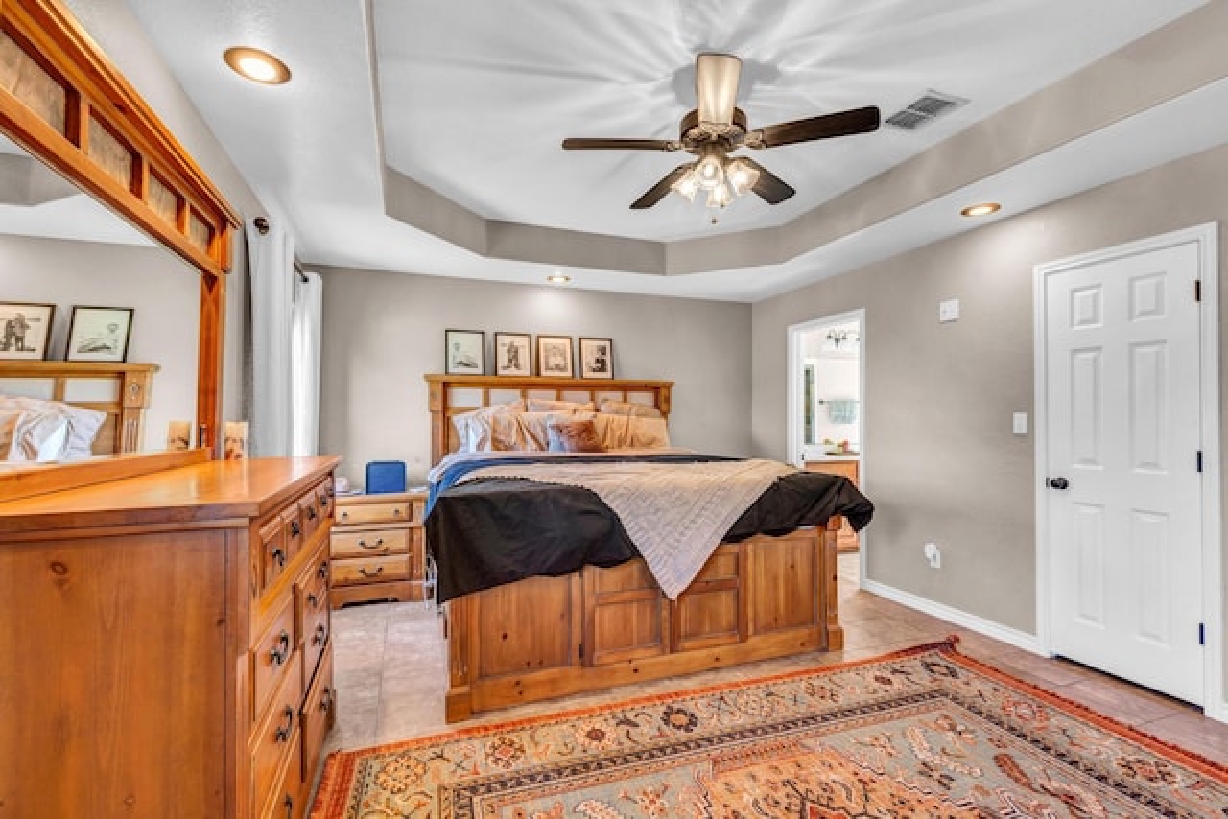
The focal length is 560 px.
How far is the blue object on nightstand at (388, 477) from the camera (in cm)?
394.9
